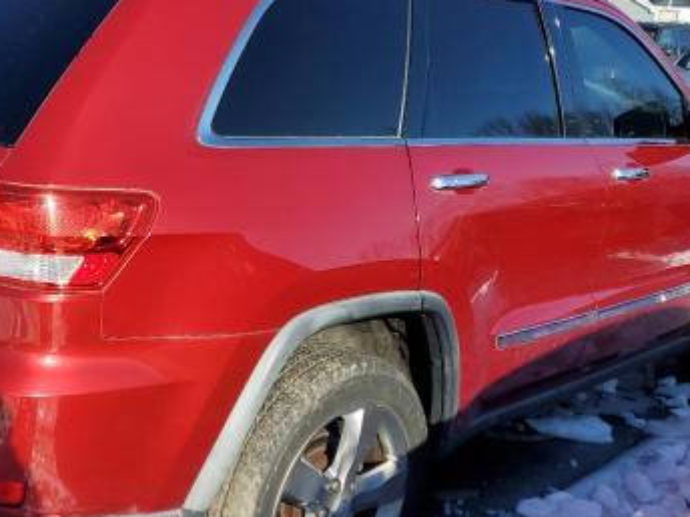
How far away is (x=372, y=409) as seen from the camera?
2.81 metres

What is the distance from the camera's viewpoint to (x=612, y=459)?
413 centimetres

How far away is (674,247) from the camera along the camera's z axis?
4155 millimetres

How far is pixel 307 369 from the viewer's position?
2.58 meters

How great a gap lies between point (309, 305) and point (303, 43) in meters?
0.68

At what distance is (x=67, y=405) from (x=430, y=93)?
1443mm

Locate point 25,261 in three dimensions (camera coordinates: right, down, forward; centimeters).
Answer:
(-65, 1, 198)

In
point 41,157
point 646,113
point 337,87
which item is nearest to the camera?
point 41,157

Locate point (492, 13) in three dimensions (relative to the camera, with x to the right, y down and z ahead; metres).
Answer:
(0.47, -0.79, 3.26)

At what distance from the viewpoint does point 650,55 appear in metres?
4.16

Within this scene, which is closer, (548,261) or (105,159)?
(105,159)

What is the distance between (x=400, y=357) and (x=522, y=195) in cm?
63

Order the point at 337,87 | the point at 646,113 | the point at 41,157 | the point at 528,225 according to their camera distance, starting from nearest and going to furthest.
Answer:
the point at 41,157 < the point at 337,87 < the point at 528,225 < the point at 646,113

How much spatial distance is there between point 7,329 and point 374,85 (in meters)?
1.23

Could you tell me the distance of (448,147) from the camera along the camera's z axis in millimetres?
2888

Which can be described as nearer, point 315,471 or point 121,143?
point 121,143

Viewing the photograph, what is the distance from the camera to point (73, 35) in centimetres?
222

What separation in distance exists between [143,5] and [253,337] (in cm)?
80

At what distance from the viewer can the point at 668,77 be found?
167 inches

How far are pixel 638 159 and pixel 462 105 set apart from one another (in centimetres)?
107

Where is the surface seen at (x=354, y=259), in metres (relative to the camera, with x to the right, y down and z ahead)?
(0.02, 0.00, 2.52)

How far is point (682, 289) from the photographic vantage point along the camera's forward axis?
434cm

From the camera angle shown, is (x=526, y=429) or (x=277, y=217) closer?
(x=277, y=217)
